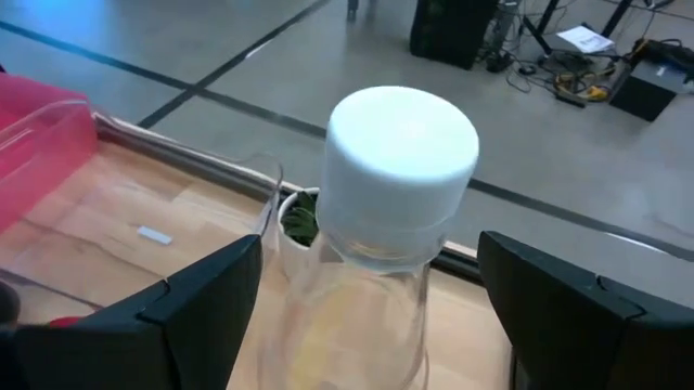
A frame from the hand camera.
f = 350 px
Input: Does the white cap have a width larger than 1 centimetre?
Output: Yes.
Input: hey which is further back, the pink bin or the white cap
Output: pink bin
